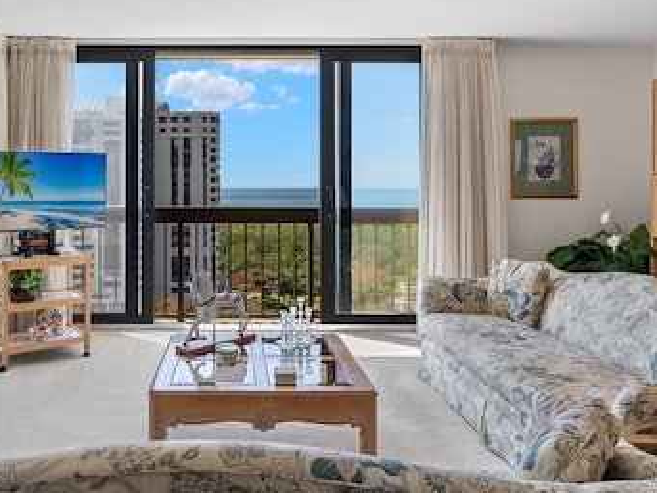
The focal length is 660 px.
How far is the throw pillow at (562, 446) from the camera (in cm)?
123.0
